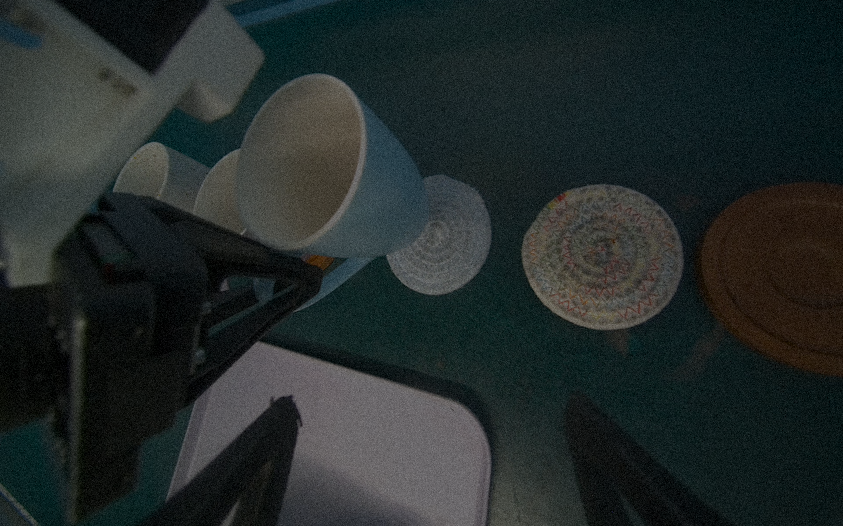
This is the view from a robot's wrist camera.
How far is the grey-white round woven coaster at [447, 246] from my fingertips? 18.4 cm
